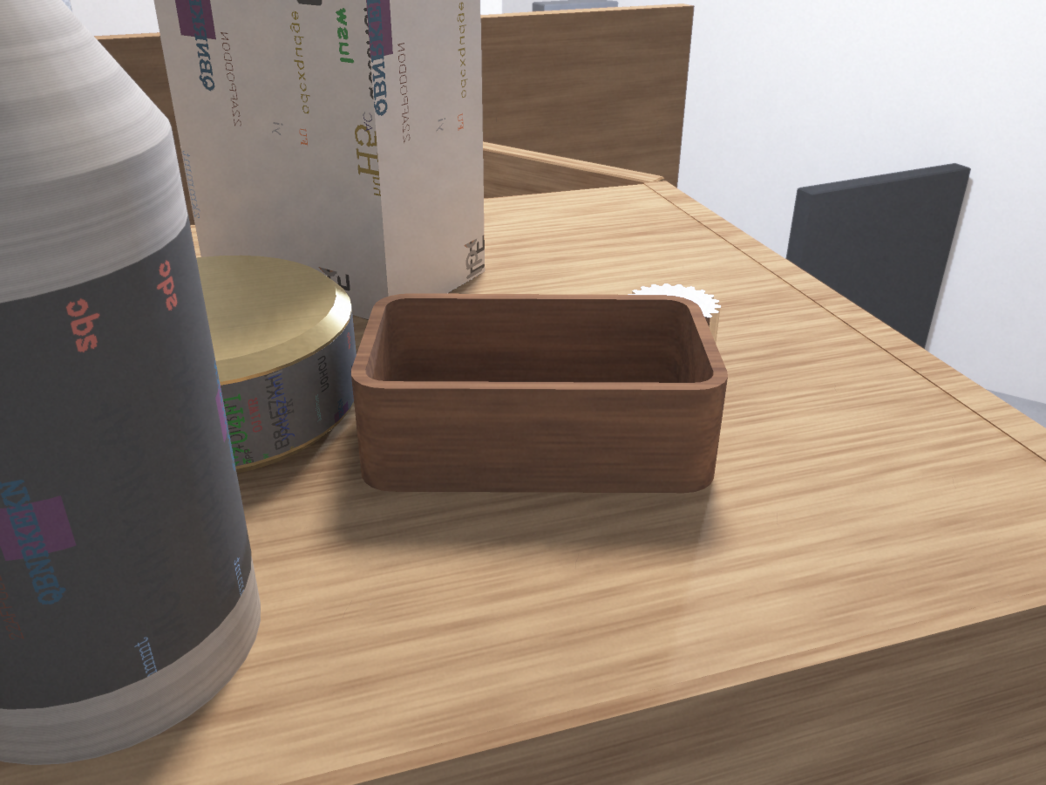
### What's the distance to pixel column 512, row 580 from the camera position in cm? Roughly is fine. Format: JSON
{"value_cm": 21}

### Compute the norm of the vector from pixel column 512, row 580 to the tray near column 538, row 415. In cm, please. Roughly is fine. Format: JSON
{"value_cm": 4}

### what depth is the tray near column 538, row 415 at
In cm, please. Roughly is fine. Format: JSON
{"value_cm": 23}

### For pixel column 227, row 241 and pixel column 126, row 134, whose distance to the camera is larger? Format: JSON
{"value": "pixel column 227, row 241"}

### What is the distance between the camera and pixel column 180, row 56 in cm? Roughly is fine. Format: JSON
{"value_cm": 32}

